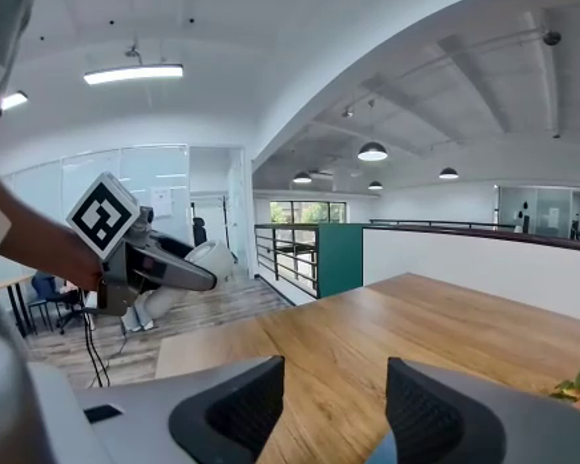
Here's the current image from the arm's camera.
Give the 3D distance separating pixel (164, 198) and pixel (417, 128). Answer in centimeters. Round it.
Approximately 578 cm

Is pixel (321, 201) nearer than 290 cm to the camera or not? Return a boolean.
False

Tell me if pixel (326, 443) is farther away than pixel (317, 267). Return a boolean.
False

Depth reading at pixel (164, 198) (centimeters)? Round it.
Approximately 316 cm

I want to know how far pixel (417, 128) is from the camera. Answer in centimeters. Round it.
Approximately 433 cm

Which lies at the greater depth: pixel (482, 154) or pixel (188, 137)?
Pixel (482, 154)

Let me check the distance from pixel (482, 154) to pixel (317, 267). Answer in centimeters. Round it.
Approximately 588 cm

